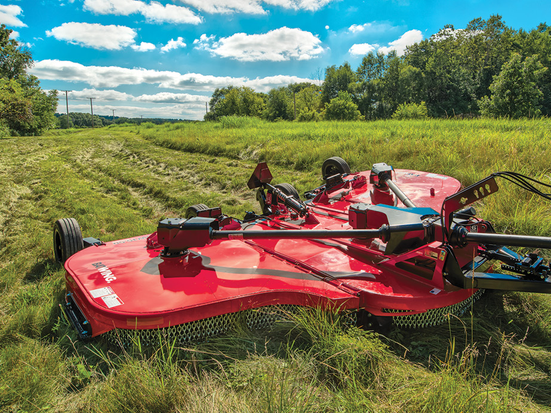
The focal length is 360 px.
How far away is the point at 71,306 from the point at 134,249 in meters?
0.70

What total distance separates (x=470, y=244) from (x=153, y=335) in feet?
7.13

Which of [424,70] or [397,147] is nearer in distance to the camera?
[397,147]

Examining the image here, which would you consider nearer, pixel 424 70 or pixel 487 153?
pixel 487 153

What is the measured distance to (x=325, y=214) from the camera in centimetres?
424

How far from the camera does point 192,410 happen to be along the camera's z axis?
6.31 ft

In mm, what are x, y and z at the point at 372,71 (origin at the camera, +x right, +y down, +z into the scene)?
(16681, -23130, 58112)

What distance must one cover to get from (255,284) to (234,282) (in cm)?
17

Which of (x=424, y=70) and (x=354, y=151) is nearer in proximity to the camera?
(x=354, y=151)

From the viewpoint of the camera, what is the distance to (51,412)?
2152 mm

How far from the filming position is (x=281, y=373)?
2165 millimetres

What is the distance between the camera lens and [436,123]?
594 inches

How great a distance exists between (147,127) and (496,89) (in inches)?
1388

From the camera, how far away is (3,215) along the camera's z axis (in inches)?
281

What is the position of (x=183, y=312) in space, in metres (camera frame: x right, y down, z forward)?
(-0.57, 0.67, 2.51)

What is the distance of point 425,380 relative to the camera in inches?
77.8

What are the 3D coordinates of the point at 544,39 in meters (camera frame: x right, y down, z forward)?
(43.12, -26.61, 50.83)

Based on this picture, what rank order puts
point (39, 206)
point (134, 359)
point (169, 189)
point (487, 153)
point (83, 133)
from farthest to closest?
point (83, 133) > point (169, 189) > point (39, 206) > point (487, 153) > point (134, 359)

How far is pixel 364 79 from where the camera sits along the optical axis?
59317 mm

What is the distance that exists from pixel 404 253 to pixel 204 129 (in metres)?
23.3

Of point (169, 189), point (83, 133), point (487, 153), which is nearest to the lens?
point (487, 153)

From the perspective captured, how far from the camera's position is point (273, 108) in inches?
2377

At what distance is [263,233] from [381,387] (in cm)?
136
